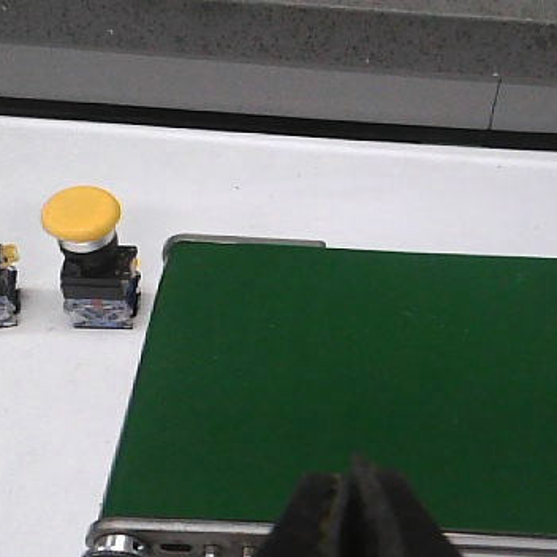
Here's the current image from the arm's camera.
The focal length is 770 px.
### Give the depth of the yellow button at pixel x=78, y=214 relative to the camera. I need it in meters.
0.382 meters

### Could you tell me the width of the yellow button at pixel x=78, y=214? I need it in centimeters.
3.7 centimeters

